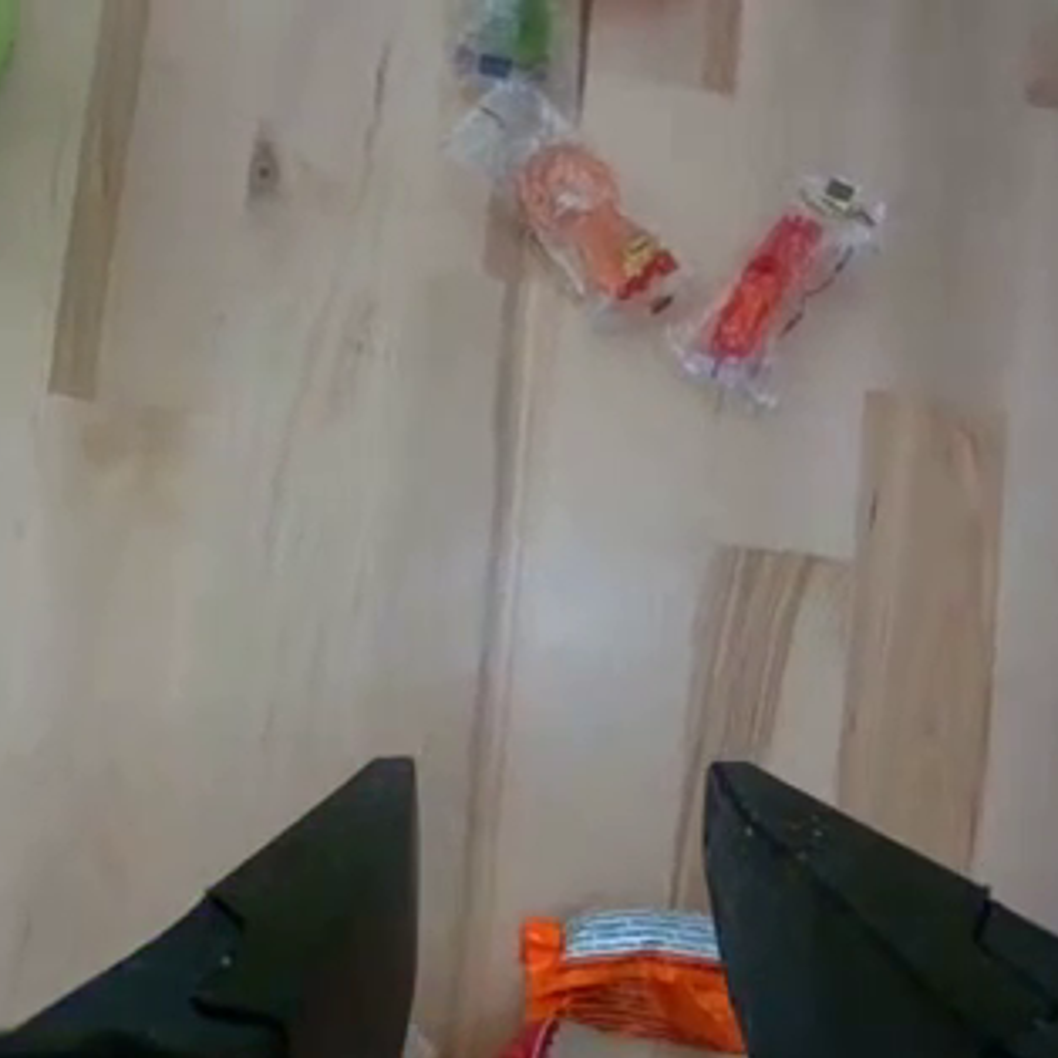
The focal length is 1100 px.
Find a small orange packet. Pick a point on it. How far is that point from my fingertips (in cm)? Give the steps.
Where the fingertips would meet: pixel (569, 808), depth ≈ 11.0 cm
Small orange packet: pixel (628, 978), depth ≈ 26.7 cm
Forward = object depth - fingertip depth = 26.7 - 11.0 = 15.7 cm
Right of the fingertips ≈ 2.9 cm
Down from the fingertips ≈ 6.9 cm
Straight-line distance = √(forward² + right² + down²) = √(15.7² + 2.9² + 6.9²) = 17.4 cm
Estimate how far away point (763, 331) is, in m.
0.30
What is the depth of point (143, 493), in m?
0.28
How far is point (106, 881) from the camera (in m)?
0.27
